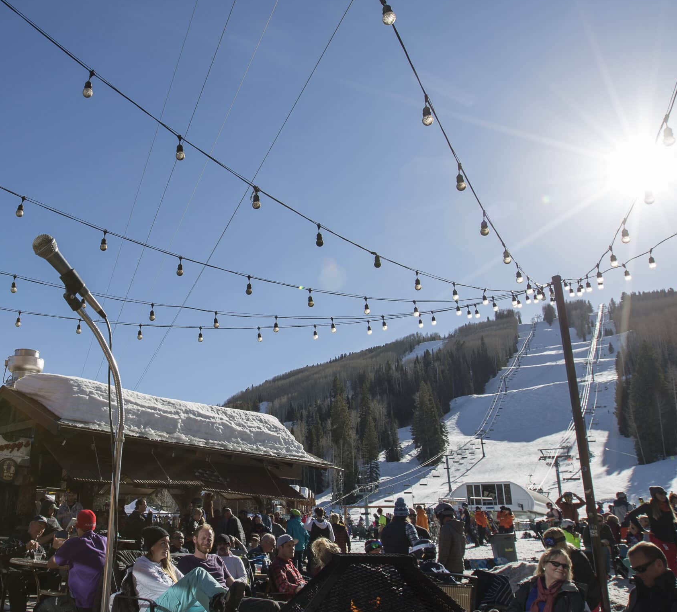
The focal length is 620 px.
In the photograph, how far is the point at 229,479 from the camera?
1677 cm

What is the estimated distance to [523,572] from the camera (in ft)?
29.5

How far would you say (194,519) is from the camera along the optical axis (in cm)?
1156

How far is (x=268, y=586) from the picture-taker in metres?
6.86

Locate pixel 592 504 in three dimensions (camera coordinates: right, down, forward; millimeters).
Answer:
(3693, 2899, 8585)

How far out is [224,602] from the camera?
491cm

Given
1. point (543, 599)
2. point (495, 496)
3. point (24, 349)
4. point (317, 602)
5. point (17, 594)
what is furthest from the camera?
point (495, 496)

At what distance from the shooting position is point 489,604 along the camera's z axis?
5.50 meters

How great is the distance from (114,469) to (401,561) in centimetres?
195

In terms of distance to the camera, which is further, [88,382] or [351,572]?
[88,382]

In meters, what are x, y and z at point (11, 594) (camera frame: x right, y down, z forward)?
(-3.74, 3.33, 7.35)

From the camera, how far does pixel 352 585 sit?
3885mm

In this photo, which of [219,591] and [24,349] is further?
[24,349]

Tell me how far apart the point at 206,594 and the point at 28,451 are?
10828 mm

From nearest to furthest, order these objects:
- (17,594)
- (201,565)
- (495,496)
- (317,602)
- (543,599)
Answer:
1. (317,602)
2. (543,599)
3. (201,565)
4. (17,594)
5. (495,496)

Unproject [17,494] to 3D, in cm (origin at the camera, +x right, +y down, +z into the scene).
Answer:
(-704, 421, 1419)

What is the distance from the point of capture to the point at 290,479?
18838 millimetres

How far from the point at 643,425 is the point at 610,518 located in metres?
46.5

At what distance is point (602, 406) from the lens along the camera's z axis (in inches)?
3009

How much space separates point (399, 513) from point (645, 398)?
181 ft

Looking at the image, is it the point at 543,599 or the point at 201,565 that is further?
the point at 201,565

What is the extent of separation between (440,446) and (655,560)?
66.9 metres

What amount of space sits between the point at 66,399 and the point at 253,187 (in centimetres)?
856
